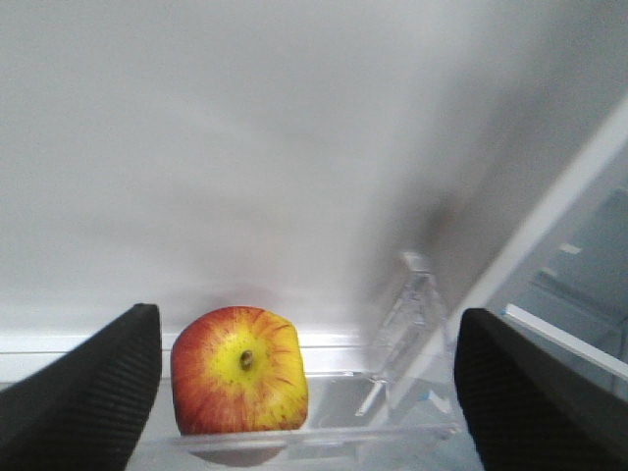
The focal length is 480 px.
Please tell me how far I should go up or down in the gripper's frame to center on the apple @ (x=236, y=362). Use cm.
Down by 6.8 cm.
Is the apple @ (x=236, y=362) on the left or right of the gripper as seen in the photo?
Left.
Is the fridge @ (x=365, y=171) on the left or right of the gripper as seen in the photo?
Right.
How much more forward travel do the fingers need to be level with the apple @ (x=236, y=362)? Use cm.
About 7.9 cm.
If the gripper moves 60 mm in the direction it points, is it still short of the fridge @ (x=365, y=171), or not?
Yes.
